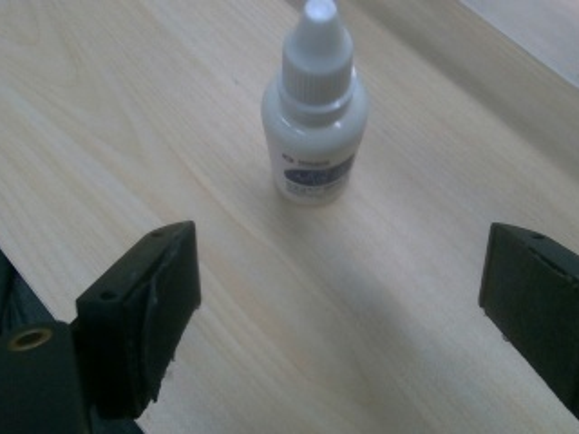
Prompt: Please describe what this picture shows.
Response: A small white bottle with a tapered cap and a dark blue label area stands on a light wood-grain surface, with the dark jaws of a gripper visible at the lower left and right edges.

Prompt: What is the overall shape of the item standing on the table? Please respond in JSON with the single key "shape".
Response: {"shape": "cylindrical body with a tapered top"}

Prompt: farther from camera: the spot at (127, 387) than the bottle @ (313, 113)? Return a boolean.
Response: false

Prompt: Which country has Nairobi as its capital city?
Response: Nairobi is the capital city of Kenya.

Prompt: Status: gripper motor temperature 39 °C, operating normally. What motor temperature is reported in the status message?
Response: 39 °C

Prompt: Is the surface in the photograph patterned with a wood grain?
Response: Yes, the surface displays a light wood-grain pattern.

